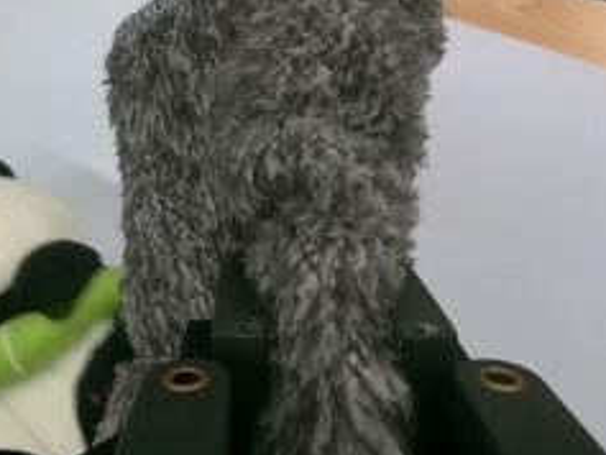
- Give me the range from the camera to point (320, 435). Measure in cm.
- The camera is 6.7cm from point (320, 435).
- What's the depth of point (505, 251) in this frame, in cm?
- I'd estimate 29.0cm.
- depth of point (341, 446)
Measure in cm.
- Approximately 6.5cm.
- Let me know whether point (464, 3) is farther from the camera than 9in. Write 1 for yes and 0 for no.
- 1
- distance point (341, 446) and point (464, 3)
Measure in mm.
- They're about 386mm apart.
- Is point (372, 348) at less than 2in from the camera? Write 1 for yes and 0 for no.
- 0
